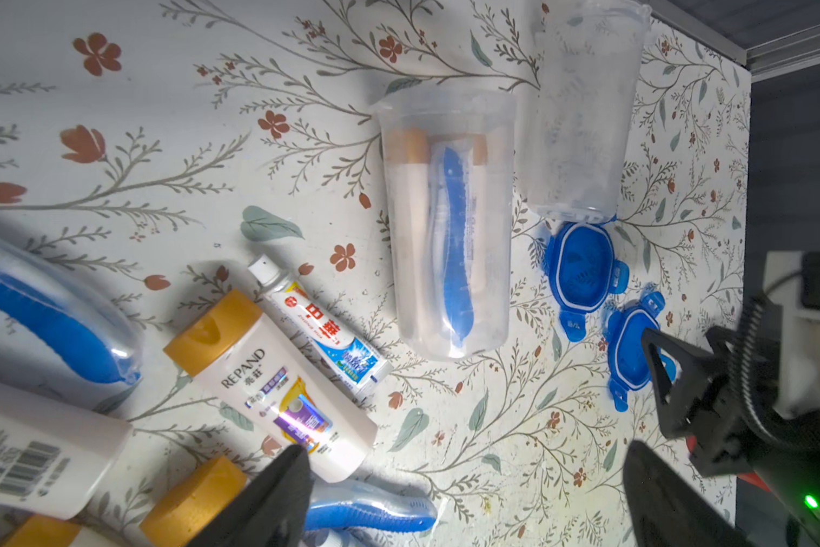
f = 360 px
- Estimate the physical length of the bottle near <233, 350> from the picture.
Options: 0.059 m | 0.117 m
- 0.117 m
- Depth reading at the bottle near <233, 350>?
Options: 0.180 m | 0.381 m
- 0.180 m
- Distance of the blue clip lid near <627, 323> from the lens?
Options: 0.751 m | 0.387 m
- 0.387 m
